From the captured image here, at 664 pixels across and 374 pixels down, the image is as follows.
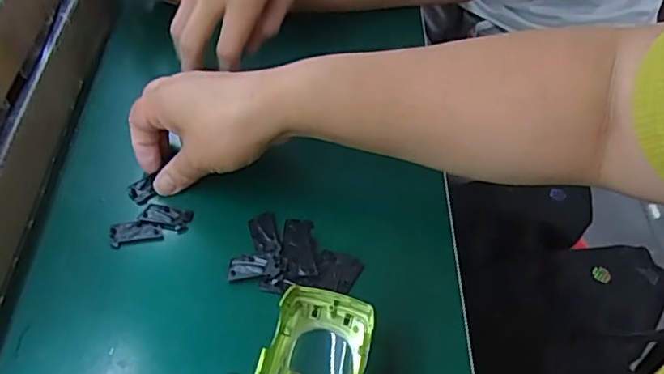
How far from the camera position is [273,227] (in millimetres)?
394

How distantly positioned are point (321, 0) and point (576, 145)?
29.7cm

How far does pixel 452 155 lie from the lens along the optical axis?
0.358 meters

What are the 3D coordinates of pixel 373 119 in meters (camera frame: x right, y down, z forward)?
(0.025, -0.041, 0.349)

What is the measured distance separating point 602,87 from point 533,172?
0.215 ft

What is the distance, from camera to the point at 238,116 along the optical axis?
35.4 centimetres

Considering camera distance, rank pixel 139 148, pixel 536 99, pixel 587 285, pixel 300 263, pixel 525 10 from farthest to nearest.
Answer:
1. pixel 525 10
2. pixel 587 285
3. pixel 139 148
4. pixel 300 263
5. pixel 536 99

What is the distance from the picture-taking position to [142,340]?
0.343m

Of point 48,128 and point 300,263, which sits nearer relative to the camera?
point 300,263

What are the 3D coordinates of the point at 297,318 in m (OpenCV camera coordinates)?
(-0.020, 0.075, 0.328)

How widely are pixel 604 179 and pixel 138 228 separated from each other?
299 mm

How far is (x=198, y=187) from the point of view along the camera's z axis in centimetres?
41.2

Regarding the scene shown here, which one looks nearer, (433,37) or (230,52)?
(230,52)

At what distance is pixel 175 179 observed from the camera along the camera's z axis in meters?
0.405

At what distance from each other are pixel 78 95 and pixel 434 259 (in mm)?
315

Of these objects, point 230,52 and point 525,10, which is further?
point 525,10

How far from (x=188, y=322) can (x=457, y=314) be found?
6.57 inches

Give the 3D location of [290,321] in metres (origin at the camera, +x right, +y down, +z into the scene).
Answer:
(-0.024, 0.077, 0.327)

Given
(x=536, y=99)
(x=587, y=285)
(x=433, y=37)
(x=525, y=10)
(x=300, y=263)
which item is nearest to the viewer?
(x=536, y=99)

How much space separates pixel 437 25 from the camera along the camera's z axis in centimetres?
82.6

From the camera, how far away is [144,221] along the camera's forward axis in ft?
1.299

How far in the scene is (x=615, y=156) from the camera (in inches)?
12.95

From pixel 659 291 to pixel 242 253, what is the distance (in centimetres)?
49.6
